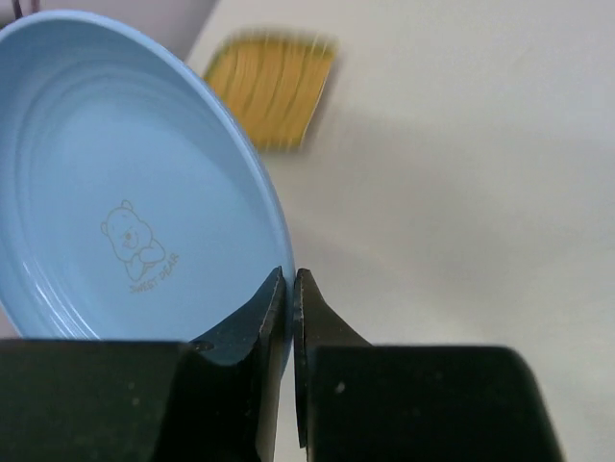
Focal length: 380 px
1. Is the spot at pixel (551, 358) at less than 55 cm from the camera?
Yes
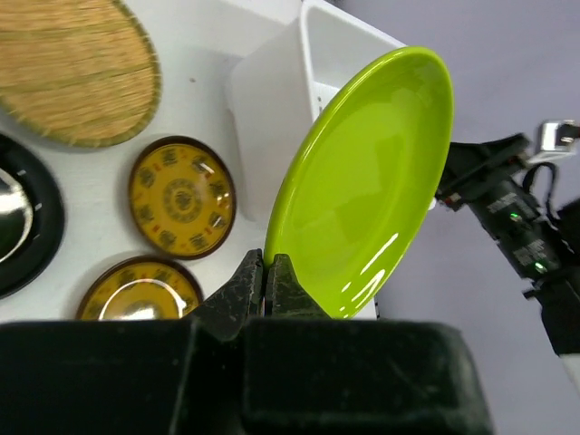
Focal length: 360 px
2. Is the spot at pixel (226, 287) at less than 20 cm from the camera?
Yes
